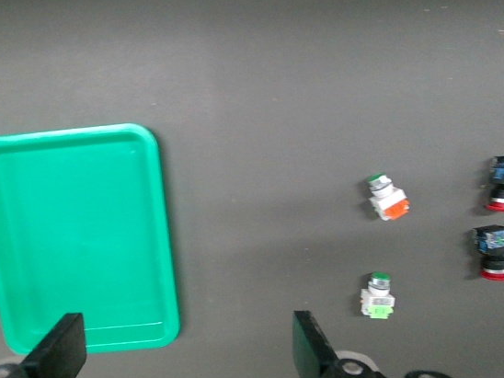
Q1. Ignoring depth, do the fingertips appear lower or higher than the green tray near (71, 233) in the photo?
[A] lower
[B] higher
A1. [A] lower

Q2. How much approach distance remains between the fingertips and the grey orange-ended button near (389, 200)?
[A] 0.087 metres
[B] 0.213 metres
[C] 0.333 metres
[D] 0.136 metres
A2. [C] 0.333 metres

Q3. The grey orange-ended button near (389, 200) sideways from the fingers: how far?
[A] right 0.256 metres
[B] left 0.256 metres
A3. [A] right 0.256 metres

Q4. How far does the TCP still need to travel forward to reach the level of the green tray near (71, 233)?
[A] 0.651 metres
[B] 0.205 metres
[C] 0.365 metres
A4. [C] 0.365 metres

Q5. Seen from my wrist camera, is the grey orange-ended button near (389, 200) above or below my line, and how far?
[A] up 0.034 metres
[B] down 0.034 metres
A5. [A] up 0.034 metres

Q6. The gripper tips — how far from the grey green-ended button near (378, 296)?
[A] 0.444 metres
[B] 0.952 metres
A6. [A] 0.444 metres

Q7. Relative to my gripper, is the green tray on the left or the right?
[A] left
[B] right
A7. [A] left

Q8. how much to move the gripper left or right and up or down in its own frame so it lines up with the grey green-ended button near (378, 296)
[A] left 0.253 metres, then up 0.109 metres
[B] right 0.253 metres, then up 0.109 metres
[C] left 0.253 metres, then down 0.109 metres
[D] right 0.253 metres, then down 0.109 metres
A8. [D] right 0.253 metres, then down 0.109 metres

